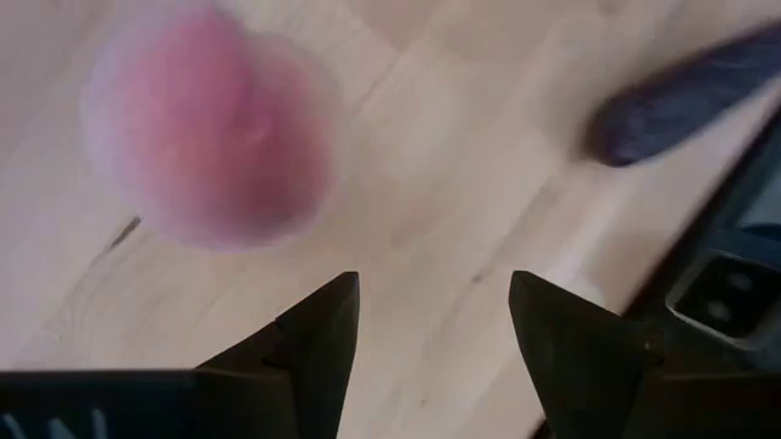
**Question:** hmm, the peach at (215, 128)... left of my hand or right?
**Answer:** left

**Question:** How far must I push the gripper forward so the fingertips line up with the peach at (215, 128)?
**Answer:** 64 mm

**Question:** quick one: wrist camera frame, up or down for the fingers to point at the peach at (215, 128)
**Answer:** up

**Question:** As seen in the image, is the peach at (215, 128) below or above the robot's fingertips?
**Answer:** above

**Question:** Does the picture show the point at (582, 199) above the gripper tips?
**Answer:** yes

